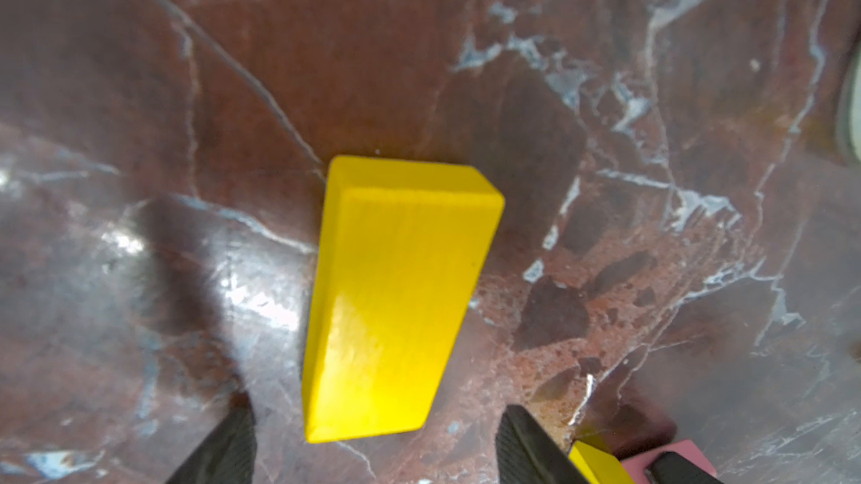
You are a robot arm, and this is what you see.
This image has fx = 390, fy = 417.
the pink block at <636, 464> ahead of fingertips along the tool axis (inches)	1.5
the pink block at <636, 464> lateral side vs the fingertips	right
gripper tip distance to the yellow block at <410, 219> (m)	0.059
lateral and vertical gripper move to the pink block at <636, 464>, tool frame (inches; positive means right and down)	4.3, 3.0
